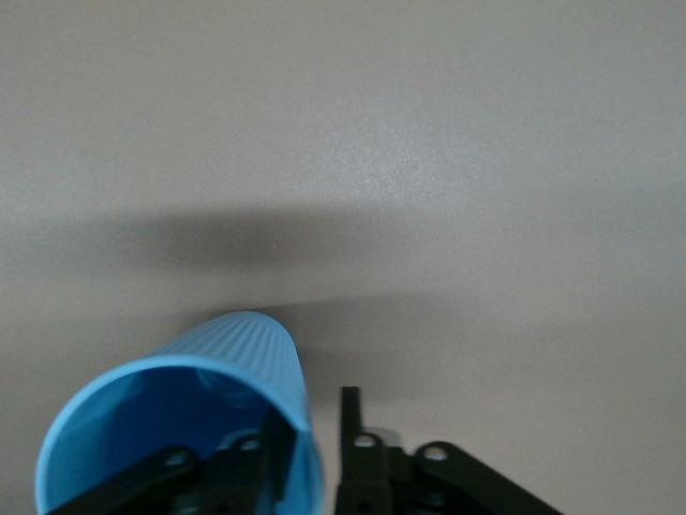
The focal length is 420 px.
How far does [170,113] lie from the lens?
20.3cm

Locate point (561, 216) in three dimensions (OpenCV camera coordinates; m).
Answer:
(0.115, -0.023, 0.220)

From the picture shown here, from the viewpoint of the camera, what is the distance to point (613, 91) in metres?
0.211

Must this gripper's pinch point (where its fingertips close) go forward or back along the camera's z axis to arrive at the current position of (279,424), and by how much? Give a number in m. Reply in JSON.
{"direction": "back", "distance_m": 0.032}

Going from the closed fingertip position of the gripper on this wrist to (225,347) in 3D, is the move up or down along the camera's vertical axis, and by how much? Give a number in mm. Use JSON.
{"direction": "up", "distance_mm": 29}

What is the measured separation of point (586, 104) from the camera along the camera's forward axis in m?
0.212

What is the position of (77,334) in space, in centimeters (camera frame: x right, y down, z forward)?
(-14.1, 3.9, 21.6)

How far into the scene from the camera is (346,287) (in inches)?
8.65

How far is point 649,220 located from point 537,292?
7.1 cm

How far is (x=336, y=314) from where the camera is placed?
22.2 centimetres

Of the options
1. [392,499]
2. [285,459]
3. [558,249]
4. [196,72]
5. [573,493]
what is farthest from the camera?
[573,493]

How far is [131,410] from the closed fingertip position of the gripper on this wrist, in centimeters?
7.9

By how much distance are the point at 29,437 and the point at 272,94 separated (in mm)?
224

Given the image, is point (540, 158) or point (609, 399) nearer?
point (540, 158)

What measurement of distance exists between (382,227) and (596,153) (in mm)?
119

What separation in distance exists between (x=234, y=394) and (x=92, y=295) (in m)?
0.090

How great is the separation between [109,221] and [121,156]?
0.033 m

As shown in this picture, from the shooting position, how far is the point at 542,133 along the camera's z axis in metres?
0.213

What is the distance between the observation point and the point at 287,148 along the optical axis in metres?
0.208

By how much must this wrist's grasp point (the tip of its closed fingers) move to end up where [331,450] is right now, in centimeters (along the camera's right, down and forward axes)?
(0.3, 4.8, 7.0)

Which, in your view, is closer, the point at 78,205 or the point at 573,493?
the point at 78,205

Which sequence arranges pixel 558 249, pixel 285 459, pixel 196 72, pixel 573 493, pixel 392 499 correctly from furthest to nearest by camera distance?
1. pixel 573 493
2. pixel 558 249
3. pixel 196 72
4. pixel 285 459
5. pixel 392 499

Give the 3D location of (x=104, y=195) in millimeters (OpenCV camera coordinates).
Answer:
(-121, -32, 207)

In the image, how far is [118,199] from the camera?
0.208 metres

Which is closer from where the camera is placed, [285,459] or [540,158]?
[285,459]

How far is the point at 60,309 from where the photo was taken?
21.4cm

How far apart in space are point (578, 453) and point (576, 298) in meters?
0.093
